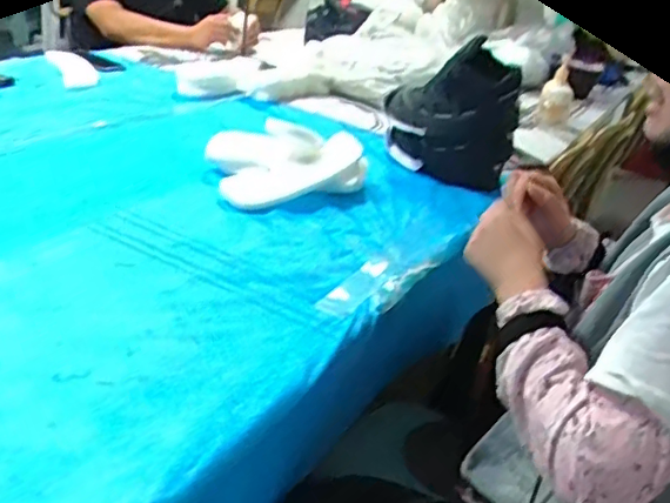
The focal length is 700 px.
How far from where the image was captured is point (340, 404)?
2.869 feet

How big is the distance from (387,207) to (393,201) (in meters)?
0.023

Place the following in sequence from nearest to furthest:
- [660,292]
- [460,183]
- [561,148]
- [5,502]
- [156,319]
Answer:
[5,502], [660,292], [156,319], [460,183], [561,148]

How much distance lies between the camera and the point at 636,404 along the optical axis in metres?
0.597

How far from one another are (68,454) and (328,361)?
0.290m

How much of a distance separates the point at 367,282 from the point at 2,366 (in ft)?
1.460

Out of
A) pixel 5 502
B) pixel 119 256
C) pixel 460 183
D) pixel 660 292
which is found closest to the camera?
pixel 5 502

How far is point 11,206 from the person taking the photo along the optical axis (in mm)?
985

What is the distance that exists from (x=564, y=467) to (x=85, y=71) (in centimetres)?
132.9

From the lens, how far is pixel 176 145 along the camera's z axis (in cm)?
126.5

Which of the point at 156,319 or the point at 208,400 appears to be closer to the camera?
the point at 208,400

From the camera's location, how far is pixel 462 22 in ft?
6.211

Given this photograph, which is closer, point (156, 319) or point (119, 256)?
point (156, 319)

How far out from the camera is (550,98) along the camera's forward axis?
1483mm

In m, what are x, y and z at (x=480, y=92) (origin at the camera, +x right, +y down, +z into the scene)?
(0.217, -0.238, 1.049)

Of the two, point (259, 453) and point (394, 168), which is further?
point (394, 168)

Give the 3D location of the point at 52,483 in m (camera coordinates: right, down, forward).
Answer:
(-0.226, 0.186, 0.561)

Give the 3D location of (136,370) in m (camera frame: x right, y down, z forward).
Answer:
(-0.198, 0.119, 0.702)

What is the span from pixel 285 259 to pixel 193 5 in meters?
1.419

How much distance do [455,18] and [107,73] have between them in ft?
3.030

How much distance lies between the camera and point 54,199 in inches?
40.28

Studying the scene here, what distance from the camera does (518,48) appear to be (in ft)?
5.691

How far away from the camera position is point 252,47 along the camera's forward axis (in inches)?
79.18
